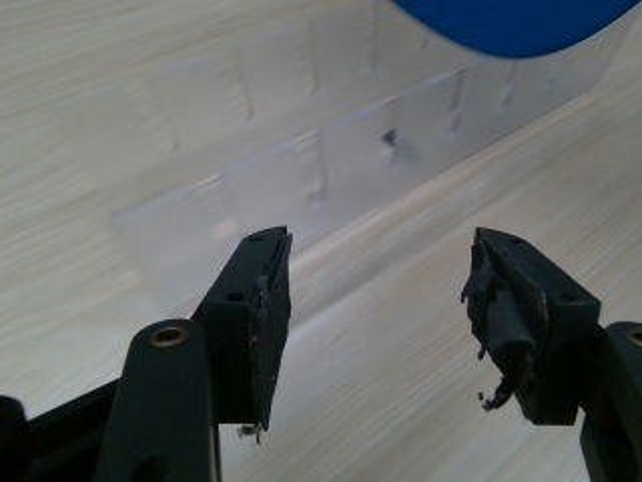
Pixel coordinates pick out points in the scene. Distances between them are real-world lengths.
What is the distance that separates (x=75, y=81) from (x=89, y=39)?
4.9cm

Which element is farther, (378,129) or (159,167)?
(159,167)

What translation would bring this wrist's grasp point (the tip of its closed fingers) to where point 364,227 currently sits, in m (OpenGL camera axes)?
(0.006, 0.014, -0.103)

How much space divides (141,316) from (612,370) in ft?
0.577

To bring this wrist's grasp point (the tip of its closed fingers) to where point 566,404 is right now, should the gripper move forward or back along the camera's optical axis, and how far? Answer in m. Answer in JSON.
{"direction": "back", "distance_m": 0.039}

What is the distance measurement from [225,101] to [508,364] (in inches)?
6.76

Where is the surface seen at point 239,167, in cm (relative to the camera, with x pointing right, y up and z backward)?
(-2.7, 2.4, -14.7)

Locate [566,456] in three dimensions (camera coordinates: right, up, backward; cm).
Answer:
(9.0, -7.9, -15.3)

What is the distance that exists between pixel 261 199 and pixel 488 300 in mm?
96

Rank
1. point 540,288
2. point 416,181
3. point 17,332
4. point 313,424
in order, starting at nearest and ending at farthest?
point 540,288 < point 313,424 < point 17,332 < point 416,181

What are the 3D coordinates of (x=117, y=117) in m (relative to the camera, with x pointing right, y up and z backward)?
(-0.082, 0.050, -0.180)

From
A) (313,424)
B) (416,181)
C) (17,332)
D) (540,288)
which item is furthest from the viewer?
(416,181)

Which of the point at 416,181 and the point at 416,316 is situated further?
the point at 416,181

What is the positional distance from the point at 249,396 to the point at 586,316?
0.059 metres

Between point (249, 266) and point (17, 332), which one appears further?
point (17, 332)

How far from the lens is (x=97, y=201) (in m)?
0.228

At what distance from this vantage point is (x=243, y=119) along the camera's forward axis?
217mm

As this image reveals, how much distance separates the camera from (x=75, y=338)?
18.5cm

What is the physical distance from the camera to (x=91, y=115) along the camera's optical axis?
0.569ft

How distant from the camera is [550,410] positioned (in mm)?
75

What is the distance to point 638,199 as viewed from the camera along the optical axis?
22.4 cm

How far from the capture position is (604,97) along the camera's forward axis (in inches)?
10.87

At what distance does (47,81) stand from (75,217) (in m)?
0.122

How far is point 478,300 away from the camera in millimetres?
95

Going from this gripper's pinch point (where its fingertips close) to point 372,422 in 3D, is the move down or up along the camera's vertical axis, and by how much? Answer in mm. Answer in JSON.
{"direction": "down", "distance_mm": 61}

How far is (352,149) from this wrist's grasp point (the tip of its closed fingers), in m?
0.075

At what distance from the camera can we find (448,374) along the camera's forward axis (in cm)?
17.2
